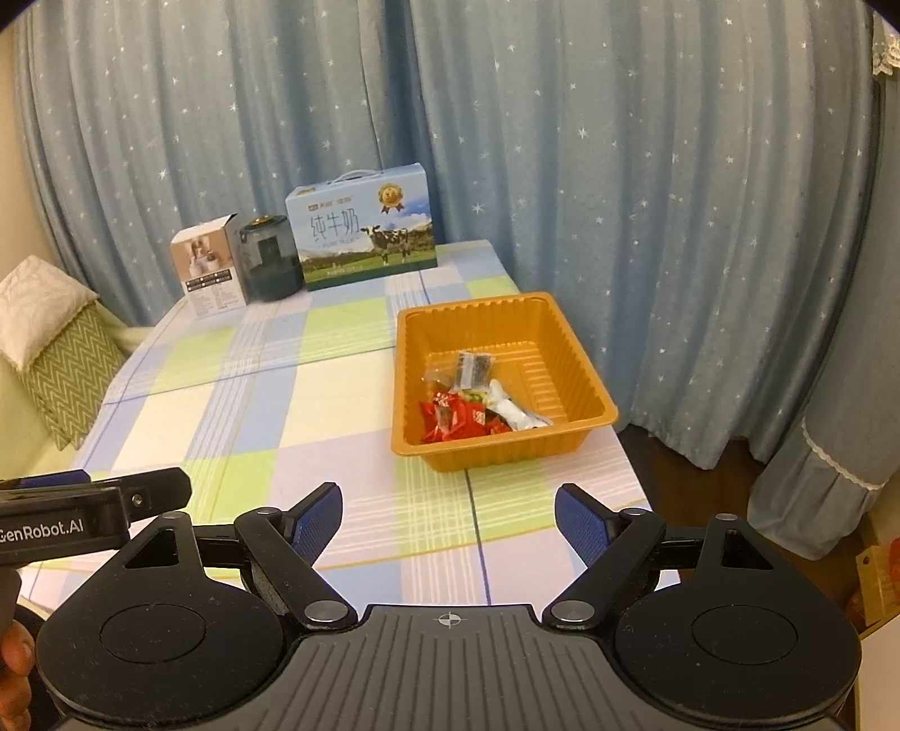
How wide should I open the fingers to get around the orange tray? I'd put it at 21.4 cm.
